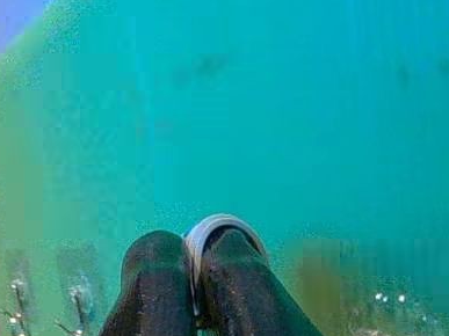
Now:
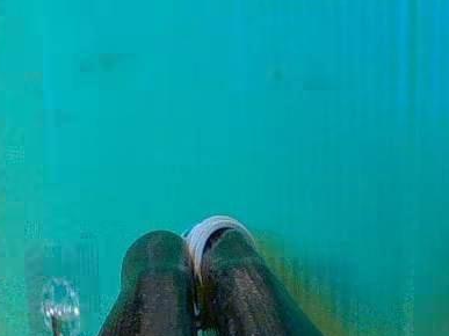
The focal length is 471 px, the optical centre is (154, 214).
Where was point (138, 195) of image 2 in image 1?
[253, 196]
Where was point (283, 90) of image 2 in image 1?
[407, 81]
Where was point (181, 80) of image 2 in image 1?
[290, 81]
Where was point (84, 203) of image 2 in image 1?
[194, 207]
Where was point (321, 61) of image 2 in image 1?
out of view
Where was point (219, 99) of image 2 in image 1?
[335, 95]
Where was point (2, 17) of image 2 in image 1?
[90, 38]
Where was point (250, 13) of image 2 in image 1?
[361, 7]
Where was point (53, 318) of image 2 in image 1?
hidden
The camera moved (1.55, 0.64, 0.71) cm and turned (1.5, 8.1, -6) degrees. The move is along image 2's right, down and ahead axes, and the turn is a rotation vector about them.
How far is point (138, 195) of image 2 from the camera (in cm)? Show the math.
Same point in image 1: (253, 196)
Lens distortion: small
Without the rotation = (253, 196) rotated by (-1.5, -8.1, 6) degrees = (186, 215)
Disparity in x = 186 − 138 = 48 px
Pixels from centre = 186 − 154 = 32 px
Depth = (focal length × move right − pixels from centre × move ahead) ÷ disparity = (471 × 1.55 − 32 × 0.71) ÷ 48 = (730.05 − 22.72) ÷ 48 = 707.33 ÷ 48 = 14.7 cm
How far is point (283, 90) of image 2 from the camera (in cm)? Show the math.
Same point in image 1: (407, 81)
Lens distortion: small
Without the rotation = (407, 81) rotated by (-1.5, -8.1, 6) degrees = (336, 124)
Disparity in x = 336 − 283 = 53 px
Pixels from centre = 336 − 154 = 182 px
Depth = (focal length × move right − pixels from centre × move ahead) ÷ disparity = (471 × 1.55 − 182 × 0.71) ÷ 53 = (730.05 − 129.22) ÷ 53 = 600.83 ÷ 53 = 11.3 cm
